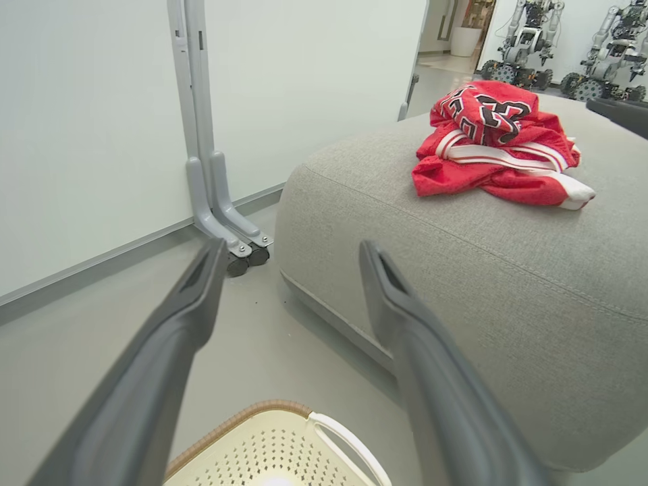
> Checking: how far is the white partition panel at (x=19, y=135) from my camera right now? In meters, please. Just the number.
0.465
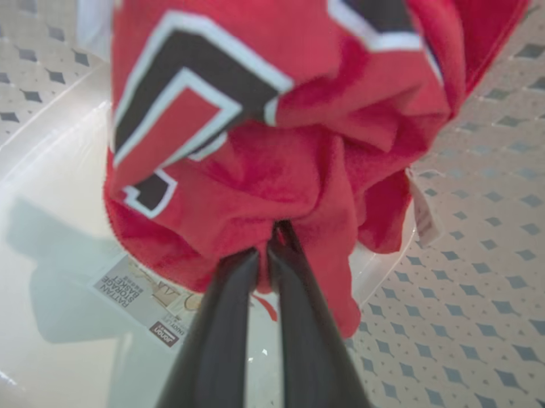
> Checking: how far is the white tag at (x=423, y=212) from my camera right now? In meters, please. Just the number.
0.167
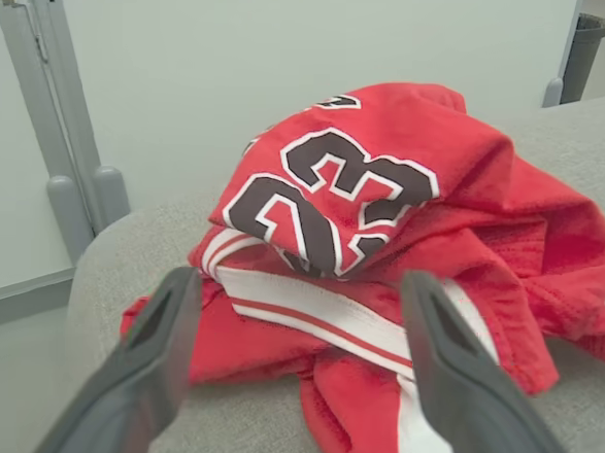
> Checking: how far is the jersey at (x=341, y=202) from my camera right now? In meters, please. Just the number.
0.223
